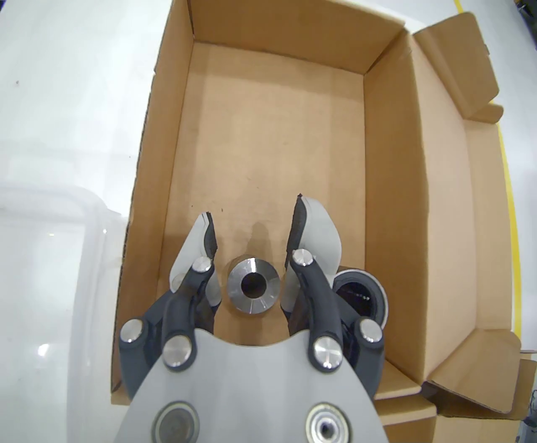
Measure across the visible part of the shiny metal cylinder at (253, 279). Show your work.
Real span ~ 3.9 cm
Endpoints: (253, 257), (253, 314)
Apparent span = 314 - 257 = 57 px
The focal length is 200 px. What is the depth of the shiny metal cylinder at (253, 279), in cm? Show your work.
Depth = focal length * real span / apparent span = 200 * 3.9 / 57 = 13.7 cm
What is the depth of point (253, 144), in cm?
20.7
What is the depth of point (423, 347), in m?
0.140
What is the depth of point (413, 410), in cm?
13.1
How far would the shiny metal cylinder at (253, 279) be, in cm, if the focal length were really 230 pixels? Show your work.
Depth = focal length * real span / apparent span = 230 * 3.9 / 57 = 15.7 cm
